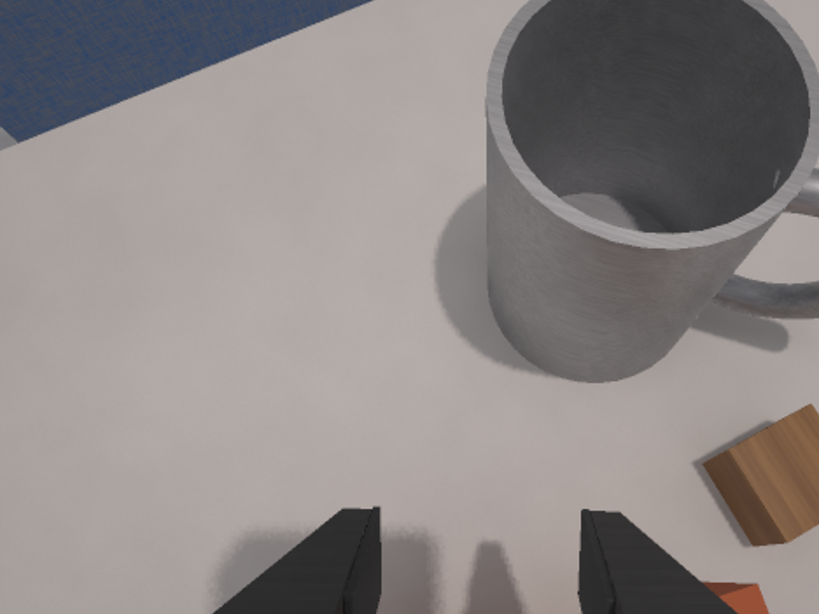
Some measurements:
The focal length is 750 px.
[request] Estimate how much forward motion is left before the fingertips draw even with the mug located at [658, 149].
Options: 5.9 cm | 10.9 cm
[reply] 10.9 cm
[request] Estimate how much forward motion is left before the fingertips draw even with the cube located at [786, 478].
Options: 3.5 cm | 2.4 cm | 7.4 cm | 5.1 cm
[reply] 7.4 cm
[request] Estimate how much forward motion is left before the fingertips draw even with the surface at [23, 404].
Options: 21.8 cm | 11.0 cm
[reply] 11.0 cm
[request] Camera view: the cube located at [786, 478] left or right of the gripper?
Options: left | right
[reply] right
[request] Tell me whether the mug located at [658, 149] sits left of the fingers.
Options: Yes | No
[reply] No
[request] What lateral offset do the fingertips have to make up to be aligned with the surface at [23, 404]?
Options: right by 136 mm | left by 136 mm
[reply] left by 136 mm
